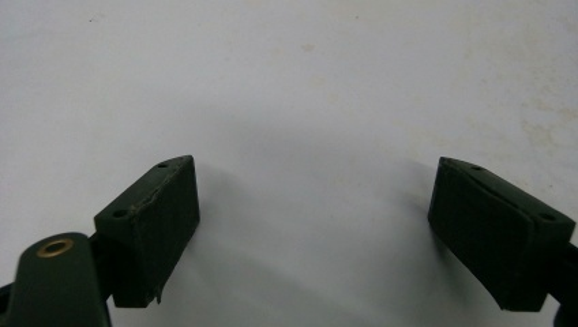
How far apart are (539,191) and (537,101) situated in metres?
0.045

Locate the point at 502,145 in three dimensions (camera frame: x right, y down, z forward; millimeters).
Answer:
(87, -7, 119)

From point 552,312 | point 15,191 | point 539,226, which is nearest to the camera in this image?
point 539,226

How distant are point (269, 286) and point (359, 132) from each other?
0.224ft

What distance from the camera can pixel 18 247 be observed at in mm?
99

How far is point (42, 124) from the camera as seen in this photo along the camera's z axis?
0.122 meters

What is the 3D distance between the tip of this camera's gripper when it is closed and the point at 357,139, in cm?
2.6

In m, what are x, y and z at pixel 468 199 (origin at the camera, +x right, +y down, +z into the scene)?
(0.046, 0.009, 0.076)

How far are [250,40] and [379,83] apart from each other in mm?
66

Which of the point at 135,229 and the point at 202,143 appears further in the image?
the point at 202,143

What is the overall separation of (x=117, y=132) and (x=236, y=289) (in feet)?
0.261

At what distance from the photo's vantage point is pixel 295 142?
11.9 cm

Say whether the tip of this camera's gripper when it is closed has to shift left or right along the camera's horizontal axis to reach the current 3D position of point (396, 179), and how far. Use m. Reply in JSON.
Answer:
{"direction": "right", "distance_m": 0.032}

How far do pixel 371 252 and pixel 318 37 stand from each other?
10.4cm

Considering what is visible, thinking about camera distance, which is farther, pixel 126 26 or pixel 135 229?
pixel 126 26

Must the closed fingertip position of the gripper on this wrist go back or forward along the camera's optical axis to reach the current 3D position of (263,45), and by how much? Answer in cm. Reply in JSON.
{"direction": "forward", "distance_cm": 3.1}

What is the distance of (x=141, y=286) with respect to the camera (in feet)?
0.209

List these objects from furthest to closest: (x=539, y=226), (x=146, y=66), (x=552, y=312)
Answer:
(x=146, y=66), (x=552, y=312), (x=539, y=226)

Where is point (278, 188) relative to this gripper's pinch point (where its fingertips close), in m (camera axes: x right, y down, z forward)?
(-0.012, 0.003, -0.002)

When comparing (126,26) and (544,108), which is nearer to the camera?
(544,108)

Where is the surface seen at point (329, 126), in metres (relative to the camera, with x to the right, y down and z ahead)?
(0.017, -0.015, 0.123)

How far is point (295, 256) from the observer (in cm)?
9.9

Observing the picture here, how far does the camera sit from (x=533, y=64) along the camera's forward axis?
139 mm

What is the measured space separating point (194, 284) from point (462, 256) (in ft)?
0.261

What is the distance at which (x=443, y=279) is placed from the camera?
0.096m

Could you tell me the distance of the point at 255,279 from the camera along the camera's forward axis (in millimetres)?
96

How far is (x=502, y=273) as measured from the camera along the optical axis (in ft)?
0.216
